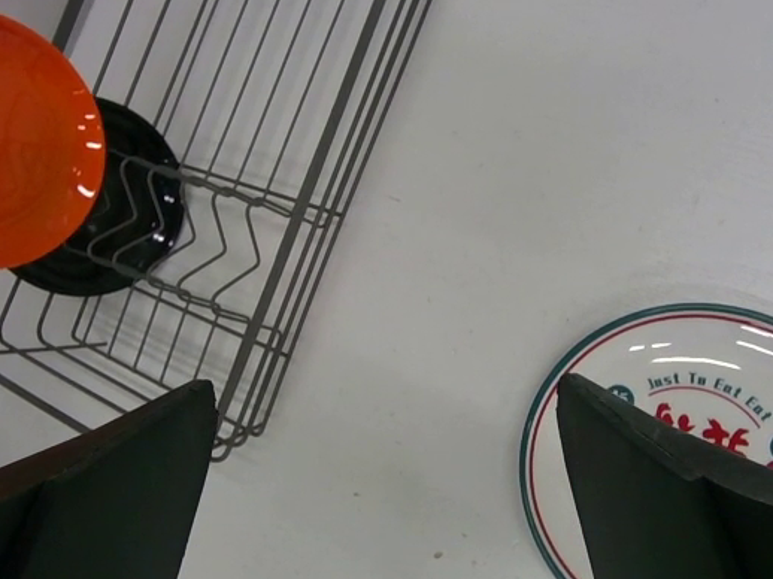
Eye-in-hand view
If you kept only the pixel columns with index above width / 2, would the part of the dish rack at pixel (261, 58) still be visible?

No.

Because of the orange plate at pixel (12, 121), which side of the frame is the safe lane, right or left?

Right.

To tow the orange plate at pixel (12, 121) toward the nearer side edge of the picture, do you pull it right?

No.

